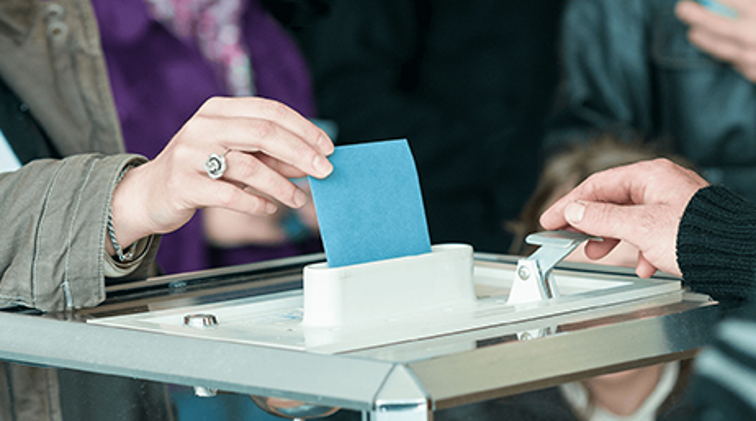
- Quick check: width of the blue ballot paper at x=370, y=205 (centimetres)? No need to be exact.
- 9 centimetres
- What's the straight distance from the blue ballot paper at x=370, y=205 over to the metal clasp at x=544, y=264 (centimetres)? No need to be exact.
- 14 centimetres
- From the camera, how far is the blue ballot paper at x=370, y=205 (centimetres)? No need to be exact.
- 100 centimetres
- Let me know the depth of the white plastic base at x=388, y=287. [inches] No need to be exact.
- 38 inches
